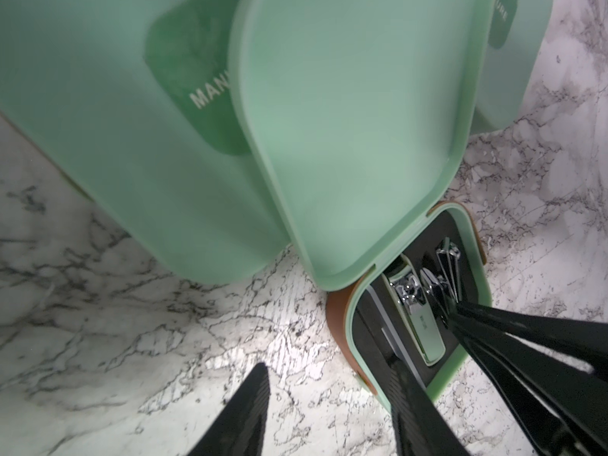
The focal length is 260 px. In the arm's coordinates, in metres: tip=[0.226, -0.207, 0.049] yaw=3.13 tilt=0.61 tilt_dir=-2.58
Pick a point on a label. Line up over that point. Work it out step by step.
Label: pixel (187, 39)
Spot straight below the gripper: (284, 327)
Gap right in the image ≈ -0.036 m
Gap up in the image ≈ 0.103 m
Image right, in the arm's axes = (cos(yaw), sin(yaw)) = (cos(3.13), sin(3.13)) = (-1.000, 0.012)
Image up, in the arm's axes = (-sin(yaw), cos(yaw)) = (-0.012, -1.000)
Move = gap right × image right + gap up × image up = -0.036 × (-1.000, 0.012) + 0.103 × (-0.012, -1.000) = (0.035, -0.103) m
Goal = tip + move = (0.226, -0.207) + (0.035, -0.103) = (0.261, -0.310) m
Distance to move = √(0.035² + (-0.103)²) = 0.109 m
Lined up before moving (within 0.02 m)? 0.109 ≥ 0.02, so no
